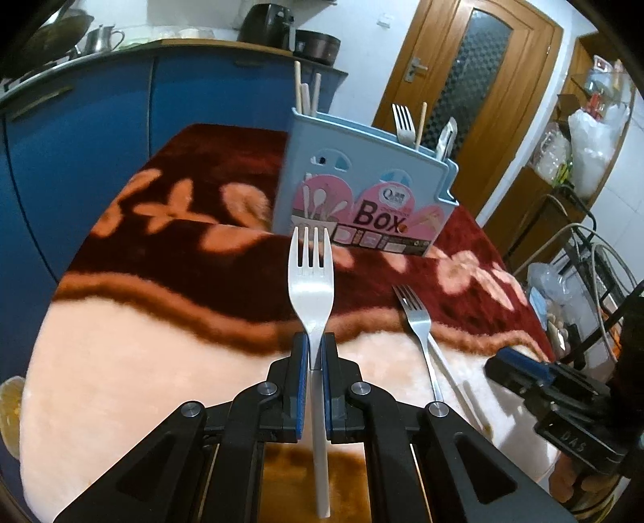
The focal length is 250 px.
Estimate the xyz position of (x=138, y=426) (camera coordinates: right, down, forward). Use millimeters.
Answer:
(-100, 85, 93)

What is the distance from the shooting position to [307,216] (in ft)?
0.723

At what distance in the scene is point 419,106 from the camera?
1127 mm

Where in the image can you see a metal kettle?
(100, 38)

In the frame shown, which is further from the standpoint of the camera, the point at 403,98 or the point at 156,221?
the point at 403,98

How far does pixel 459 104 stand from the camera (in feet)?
3.315

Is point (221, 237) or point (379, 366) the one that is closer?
point (379, 366)

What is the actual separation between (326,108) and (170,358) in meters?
1.620

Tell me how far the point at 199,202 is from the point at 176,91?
51.1 centimetres

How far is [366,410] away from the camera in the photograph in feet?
0.237

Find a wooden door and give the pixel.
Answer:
(471,76)

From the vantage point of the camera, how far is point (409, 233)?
24.8cm

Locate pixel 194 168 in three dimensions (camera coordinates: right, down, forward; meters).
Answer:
(-0.157, -0.137, 0.272)

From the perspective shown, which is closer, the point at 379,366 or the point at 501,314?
the point at 379,366

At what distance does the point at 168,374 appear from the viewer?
121 mm

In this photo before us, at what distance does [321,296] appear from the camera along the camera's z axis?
0.137 metres

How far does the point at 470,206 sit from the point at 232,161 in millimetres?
1546

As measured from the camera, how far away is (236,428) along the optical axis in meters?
0.060

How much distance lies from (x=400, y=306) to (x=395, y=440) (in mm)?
159
